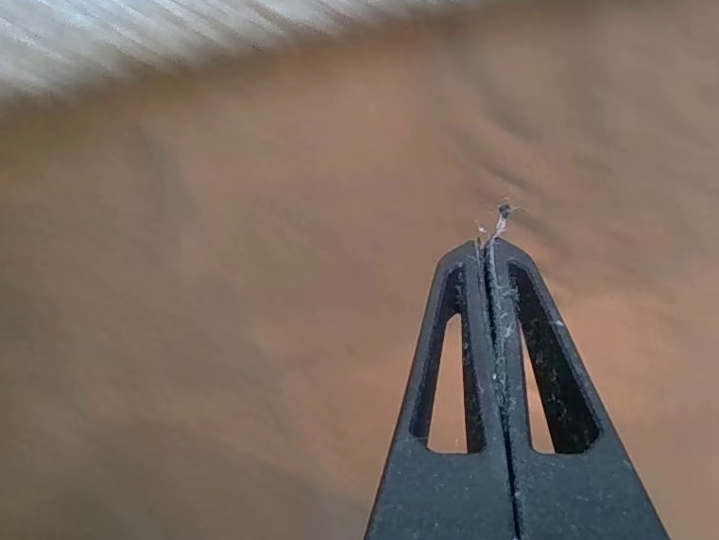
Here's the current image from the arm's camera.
<question>Which one is closer to the lens, the surface at (8, 536) or the surface at (90, 403), in this image? Return JSON.</question>
<answer>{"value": "surface at (90, 403)"}</answer>
<question>Can you estimate how far the surface at (701, 486) is from the surface at (161, 199)? I need it in cm. Return JSON.</question>
<answer>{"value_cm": 28.1}</answer>
<question>Given the surface at (347, 171) and the surface at (701, 486), return the one closer to the camera. Return JSON.</question>
<answer>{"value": "surface at (347, 171)"}</answer>
<question>Could you estimate how far the surface at (161, 199) is from the camera? I need it in cm. Return JSON.</question>
<answer>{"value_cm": 25.2}</answer>
<question>distance camera the surface at (225, 86)
I need it in cm. Return JSON.</question>
<answer>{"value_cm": 22.2}</answer>
<question>Find the depth of the surface at (514, 61). I need it in cm. Return JSON.</question>
<answer>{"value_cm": 19.6}</answer>
<question>From the surface at (347, 171), how far is the surface at (8, 536)? I need it in cm. Return JSON.</question>
<answer>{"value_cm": 34.7}</answer>
